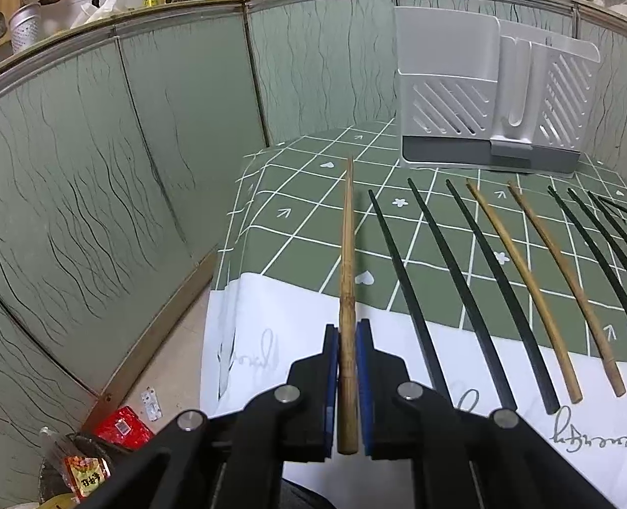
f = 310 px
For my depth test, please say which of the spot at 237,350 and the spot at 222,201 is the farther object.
the spot at 222,201

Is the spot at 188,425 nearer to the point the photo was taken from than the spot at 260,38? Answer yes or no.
yes

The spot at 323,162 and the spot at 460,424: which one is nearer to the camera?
the spot at 460,424

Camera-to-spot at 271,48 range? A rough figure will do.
0.77 m

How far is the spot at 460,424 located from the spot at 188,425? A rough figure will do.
0.07 m

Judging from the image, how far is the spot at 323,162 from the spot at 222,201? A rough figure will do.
0.60 m

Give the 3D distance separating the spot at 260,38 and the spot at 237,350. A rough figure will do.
0.91 m

